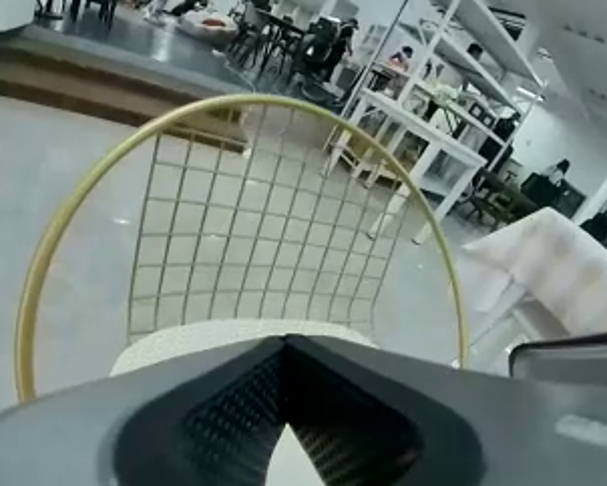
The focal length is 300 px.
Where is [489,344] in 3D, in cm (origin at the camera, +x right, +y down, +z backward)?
(87.5, 49.8, -133.9)

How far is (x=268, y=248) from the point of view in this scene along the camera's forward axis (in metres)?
1.33

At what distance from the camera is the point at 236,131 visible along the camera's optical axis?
1939mm

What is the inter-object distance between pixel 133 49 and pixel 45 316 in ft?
7.03

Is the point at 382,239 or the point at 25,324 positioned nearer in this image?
the point at 25,324

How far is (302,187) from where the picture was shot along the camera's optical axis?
1980 mm

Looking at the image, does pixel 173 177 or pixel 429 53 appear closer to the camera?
pixel 173 177

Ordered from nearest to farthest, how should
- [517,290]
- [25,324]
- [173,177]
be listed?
[25,324] → [517,290] → [173,177]

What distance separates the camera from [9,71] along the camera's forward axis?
1.09 metres

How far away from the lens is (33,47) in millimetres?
1240

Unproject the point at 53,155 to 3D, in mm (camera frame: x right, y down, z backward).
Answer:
(-1070, -343, -1019)

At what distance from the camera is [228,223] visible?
1.31 meters

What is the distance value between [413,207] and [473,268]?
7.648ft

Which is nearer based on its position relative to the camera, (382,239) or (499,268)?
(499,268)

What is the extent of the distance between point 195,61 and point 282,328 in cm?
273.5

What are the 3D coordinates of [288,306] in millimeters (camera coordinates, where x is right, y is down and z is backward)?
(-54, 235, -1128)

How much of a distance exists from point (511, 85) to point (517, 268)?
3970mm

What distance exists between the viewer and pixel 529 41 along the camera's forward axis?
2.88 metres

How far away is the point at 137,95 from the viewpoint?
1.61 m

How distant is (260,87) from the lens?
2556 millimetres

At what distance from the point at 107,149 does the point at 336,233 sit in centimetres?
128.1

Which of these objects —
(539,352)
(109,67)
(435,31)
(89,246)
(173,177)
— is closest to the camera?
(539,352)

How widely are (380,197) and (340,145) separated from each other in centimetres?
67.5
